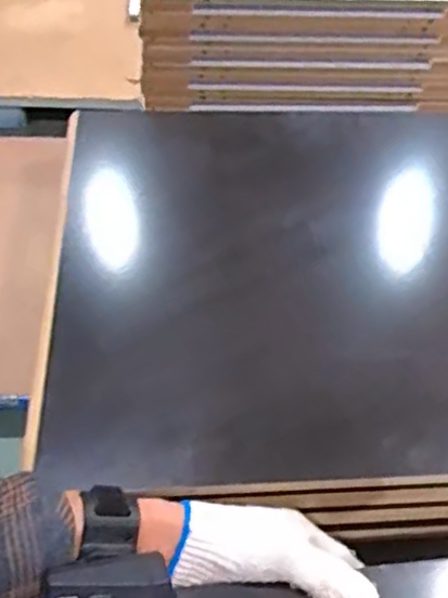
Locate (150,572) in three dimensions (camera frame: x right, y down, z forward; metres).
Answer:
(-0.043, 0.162, 0.408)

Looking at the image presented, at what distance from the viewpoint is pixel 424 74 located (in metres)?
1.100

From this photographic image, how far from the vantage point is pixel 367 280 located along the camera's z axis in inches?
24.82

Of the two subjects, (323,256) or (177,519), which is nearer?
(177,519)

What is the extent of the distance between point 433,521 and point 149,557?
270 mm

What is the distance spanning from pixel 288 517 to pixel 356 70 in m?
0.797

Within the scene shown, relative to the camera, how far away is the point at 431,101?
112.0cm

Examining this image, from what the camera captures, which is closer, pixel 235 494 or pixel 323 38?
pixel 235 494

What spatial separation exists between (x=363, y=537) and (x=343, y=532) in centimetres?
2.2

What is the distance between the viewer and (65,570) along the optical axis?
1.330 feet

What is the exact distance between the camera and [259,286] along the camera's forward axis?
0.635 meters

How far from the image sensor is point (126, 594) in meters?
0.397

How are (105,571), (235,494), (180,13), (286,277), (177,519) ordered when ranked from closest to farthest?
1. (105,571)
2. (177,519)
3. (235,494)
4. (286,277)
5. (180,13)

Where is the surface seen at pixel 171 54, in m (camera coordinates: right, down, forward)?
(-0.073, -0.351, 1.068)

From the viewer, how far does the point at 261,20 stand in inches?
41.11

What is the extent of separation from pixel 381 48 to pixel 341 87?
8.0cm

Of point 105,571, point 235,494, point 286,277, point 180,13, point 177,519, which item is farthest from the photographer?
point 180,13

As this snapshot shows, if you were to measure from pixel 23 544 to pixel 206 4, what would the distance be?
2.713ft

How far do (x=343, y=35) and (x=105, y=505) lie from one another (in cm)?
84.7

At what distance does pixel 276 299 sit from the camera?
0.626 m

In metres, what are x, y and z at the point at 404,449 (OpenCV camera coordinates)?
(0.136, 0.114, 0.521)

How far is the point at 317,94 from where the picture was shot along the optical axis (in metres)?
1.123
